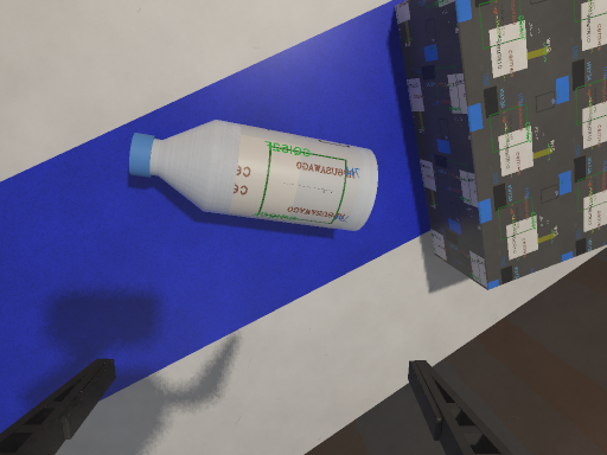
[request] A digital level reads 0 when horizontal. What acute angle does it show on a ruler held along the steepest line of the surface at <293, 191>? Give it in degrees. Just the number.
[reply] 6
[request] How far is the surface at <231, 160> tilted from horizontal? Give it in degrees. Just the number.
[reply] 19
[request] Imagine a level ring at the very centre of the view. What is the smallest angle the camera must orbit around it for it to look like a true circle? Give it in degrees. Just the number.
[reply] 22
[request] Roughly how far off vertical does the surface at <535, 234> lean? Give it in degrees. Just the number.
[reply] 90
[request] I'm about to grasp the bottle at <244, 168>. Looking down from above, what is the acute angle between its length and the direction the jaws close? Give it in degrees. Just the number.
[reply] 11
